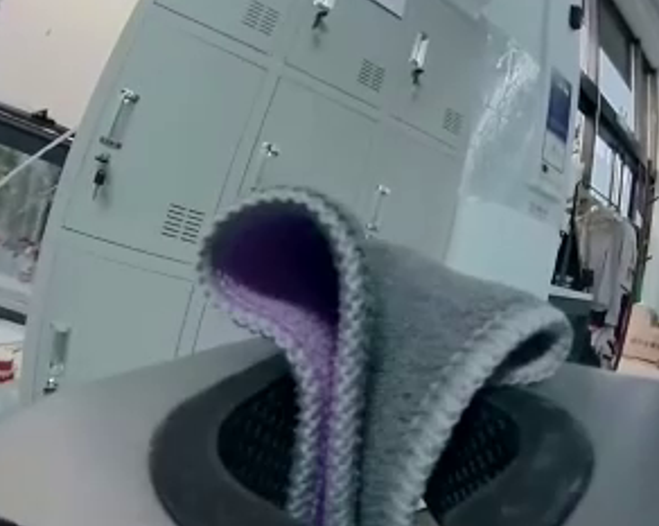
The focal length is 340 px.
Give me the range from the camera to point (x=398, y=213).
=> 32.7 inches.
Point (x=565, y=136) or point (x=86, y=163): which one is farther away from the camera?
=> Point (x=565, y=136).
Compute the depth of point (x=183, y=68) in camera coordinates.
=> 21.4 inches.
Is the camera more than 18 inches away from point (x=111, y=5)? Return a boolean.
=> True
